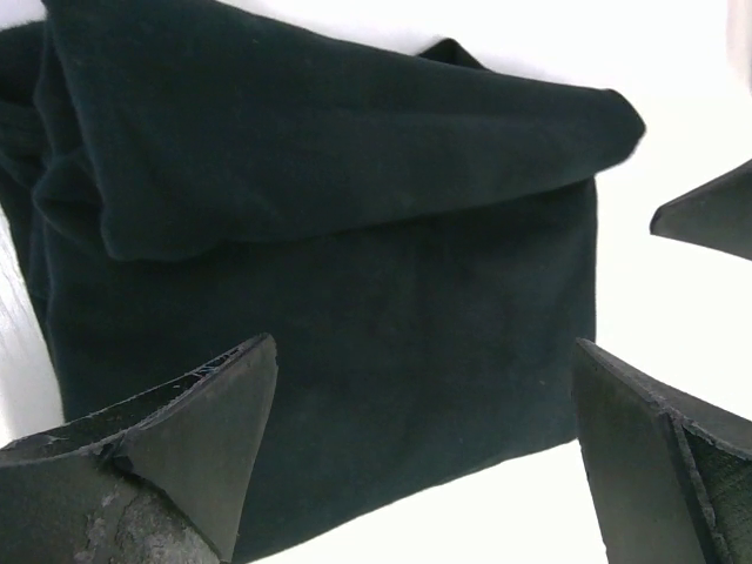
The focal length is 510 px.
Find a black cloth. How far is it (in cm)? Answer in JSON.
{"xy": [303, 187], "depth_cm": 17.9}
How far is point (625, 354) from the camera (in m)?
0.396
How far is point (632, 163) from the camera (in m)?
0.346
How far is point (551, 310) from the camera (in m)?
0.292
